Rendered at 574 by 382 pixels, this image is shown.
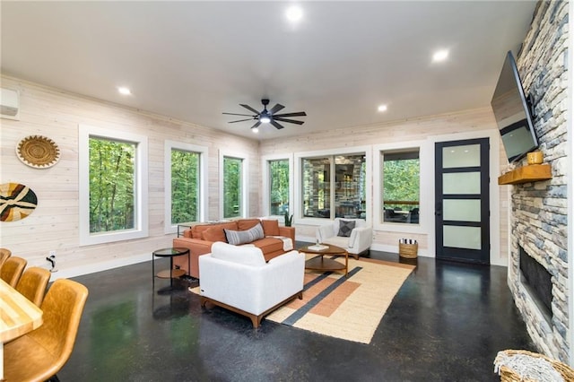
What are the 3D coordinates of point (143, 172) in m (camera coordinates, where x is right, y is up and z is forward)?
(-2.83, 0.36, 5.18)

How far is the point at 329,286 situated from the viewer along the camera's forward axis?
3797 millimetres

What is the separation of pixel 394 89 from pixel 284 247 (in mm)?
3356

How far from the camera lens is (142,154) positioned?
5176 millimetres

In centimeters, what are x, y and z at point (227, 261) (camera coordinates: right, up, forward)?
(-68, -80, 297)

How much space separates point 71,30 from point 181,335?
10.6ft

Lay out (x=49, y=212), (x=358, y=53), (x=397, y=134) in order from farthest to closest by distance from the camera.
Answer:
(x=397, y=134) > (x=49, y=212) > (x=358, y=53)

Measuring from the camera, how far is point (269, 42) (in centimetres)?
284

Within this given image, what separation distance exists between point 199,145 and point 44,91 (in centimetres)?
282

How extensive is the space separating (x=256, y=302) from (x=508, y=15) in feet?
12.0

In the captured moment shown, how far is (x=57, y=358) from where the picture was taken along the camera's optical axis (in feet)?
4.09

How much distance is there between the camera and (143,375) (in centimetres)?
200

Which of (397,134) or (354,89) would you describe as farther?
(397,134)

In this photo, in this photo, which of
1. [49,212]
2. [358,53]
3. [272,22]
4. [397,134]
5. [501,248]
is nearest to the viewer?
[272,22]

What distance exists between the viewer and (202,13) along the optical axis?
2379 millimetres

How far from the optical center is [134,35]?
271cm

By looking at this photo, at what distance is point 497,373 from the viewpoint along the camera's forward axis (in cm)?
183

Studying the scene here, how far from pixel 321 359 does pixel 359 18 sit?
3.06 metres

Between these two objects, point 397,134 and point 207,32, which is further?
point 397,134

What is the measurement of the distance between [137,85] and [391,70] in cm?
369

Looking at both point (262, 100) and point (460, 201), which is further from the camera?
point (460, 201)

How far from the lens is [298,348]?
2.33 m

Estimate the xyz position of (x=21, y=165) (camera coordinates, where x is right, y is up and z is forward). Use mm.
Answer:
(-3792, 366, 3750)
